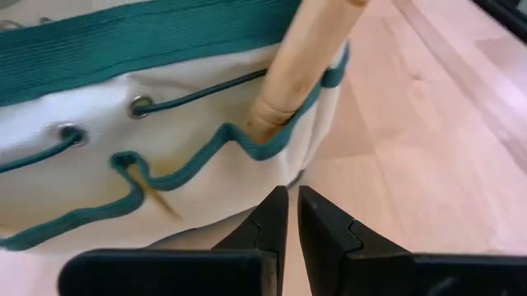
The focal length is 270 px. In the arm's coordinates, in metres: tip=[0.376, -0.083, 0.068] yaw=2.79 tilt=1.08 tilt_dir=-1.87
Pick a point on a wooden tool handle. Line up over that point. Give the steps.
Wooden tool handle: at (305, 67)
Spot straight below the gripper: (293, 262)
Gap right in the picture ≈ 0.006 m
Gap up in the picture ≈ 0.015 m
Picture right, in the arm's axes = (cos(yaw), sin(yaw)) = (cos(2.79), sin(2.79)) = (-0.939, 0.344)
Picture up, in the arm's axes = (-sin(yaw), cos(yaw)) = (-0.344, -0.939)
Move = gap right × picture right + gap up × picture up = 0.006 × (-0.939, 0.344) + 0.015 × (-0.344, -0.939) = (-0.011, -0.012) m
New position = tip + move = (0.376, -0.083) + (-0.011, -0.012) = (0.365, -0.095) m
Distance to move = √((-0.011)² + (-0.012)²) = 0.016 m
Lined up before moving (within 0.02 m)? 0.016 < 0.02, so yes
